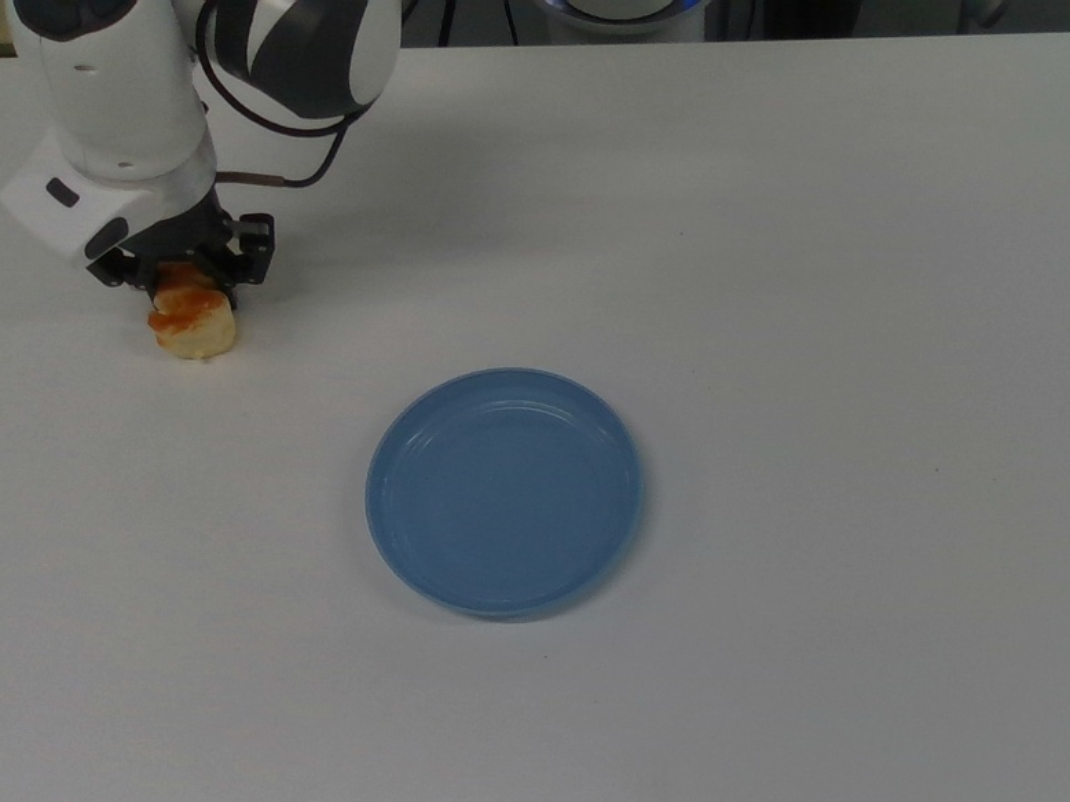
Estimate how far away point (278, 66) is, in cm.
71.3
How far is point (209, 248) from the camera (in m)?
0.88
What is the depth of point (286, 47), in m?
0.70
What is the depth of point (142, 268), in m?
0.88
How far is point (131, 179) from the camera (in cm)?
74.1
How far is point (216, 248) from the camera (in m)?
0.88
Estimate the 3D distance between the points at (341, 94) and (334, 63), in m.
0.02
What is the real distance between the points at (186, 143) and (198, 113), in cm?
2.2
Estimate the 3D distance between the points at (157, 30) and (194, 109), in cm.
8.7
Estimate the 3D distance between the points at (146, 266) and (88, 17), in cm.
27.7
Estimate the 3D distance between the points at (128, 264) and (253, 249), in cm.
10.1
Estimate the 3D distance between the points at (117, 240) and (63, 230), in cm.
3.2
